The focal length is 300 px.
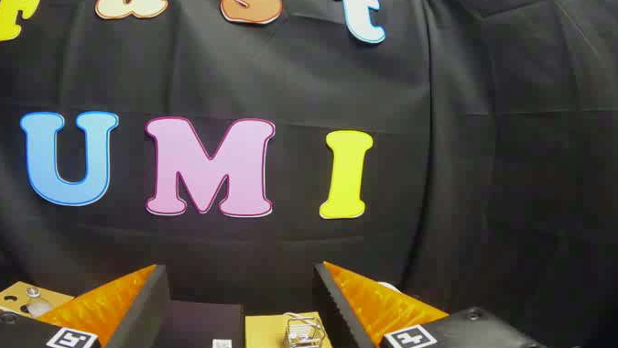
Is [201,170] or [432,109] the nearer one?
[201,170]

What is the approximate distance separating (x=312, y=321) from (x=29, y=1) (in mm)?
1514

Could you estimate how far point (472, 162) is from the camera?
3.177ft

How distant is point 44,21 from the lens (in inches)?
23.02

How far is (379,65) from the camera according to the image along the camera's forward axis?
982 millimetres

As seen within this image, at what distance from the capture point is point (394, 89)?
0.994m

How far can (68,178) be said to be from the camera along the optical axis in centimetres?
66.0

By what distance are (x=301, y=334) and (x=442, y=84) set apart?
1053 mm

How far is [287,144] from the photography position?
33.81 inches

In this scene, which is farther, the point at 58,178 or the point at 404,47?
the point at 404,47

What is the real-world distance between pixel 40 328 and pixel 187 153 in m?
0.769

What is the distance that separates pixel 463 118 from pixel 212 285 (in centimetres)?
105.8

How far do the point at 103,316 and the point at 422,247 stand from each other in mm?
1123

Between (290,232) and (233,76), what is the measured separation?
0.546 metres

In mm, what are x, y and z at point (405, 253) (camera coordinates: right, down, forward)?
(355, 325, 1010)

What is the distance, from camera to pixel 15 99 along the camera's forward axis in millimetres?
576

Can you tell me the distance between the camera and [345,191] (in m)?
0.916

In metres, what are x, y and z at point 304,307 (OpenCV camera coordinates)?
(0.008, 0.484, 0.871)

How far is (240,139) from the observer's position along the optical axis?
2.663 ft

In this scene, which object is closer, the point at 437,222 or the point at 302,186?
the point at 302,186

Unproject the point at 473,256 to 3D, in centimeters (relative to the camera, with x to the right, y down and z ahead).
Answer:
(60.6, 34.5, 92.1)
